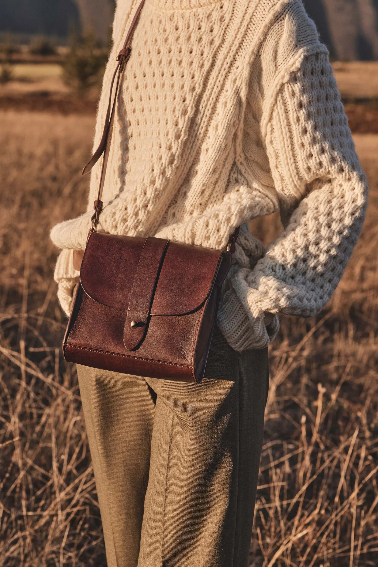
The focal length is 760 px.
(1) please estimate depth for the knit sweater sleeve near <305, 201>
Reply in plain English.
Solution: That's 135 centimetres.
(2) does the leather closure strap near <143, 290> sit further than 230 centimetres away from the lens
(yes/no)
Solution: no
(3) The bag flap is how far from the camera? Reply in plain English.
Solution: About 125 centimetres.
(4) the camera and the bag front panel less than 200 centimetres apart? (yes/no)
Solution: yes
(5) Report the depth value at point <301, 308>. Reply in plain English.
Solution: Roughly 131 centimetres.
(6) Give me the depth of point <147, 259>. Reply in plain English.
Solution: It's about 126 centimetres away.
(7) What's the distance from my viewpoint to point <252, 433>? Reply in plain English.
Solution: Estimated at 137 centimetres.
